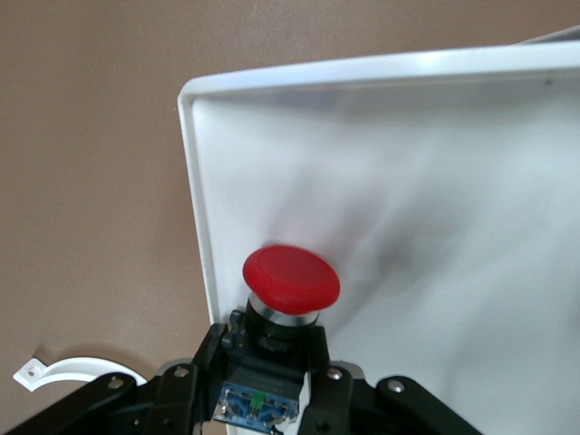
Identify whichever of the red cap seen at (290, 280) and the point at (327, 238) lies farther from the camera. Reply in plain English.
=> For the red cap seen at (290, 280) versus the point at (327, 238), the deeper object is the point at (327, 238).
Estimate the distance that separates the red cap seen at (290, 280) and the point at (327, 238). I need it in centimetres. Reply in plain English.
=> Straight-line distance, the red cap seen at (290, 280) to the point at (327, 238): 3.2 centimetres.
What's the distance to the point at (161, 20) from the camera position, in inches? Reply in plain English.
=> In this image, the depth of the point at (161, 20) is roughly 10.1 inches.
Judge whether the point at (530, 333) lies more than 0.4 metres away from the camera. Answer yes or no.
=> no
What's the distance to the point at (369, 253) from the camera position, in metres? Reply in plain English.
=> The distance from the camera to the point at (369, 253) is 0.161 metres.
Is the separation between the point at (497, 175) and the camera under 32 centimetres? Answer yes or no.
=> yes
